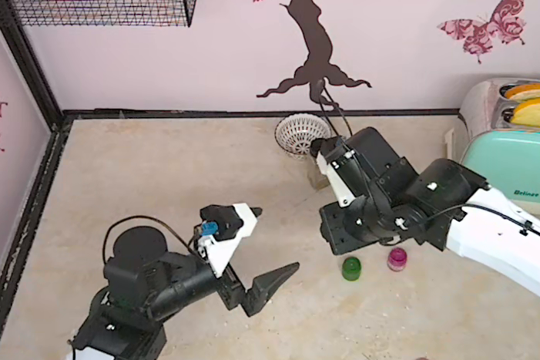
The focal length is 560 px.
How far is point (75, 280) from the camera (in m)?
0.99
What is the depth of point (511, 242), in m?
0.51
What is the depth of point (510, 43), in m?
1.15
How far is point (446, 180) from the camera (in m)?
0.56
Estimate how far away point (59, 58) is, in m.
1.29
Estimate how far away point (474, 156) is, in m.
0.98
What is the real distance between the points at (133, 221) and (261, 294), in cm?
48.1
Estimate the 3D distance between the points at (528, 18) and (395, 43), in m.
0.26
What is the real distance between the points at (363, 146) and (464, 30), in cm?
64.2
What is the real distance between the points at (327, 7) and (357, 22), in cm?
7.2
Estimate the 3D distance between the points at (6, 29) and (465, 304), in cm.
97.7
